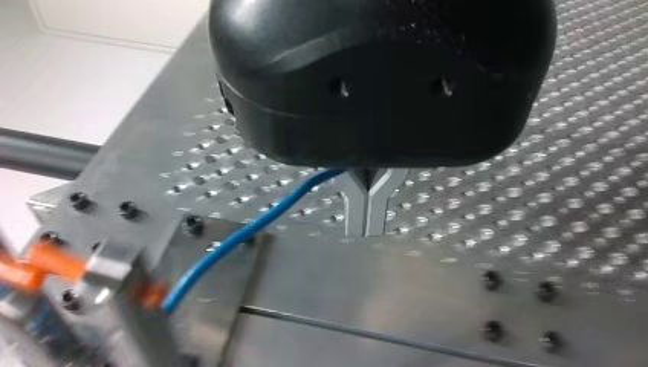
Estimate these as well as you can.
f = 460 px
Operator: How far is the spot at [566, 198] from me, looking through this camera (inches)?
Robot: 12.2 inches
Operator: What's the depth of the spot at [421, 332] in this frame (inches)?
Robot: 9.4 inches
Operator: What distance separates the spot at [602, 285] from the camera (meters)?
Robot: 0.265 meters
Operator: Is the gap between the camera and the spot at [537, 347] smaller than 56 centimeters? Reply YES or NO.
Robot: YES
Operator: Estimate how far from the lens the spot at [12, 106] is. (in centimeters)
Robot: 136.5 centimeters
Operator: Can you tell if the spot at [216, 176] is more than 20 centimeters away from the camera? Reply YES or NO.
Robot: YES
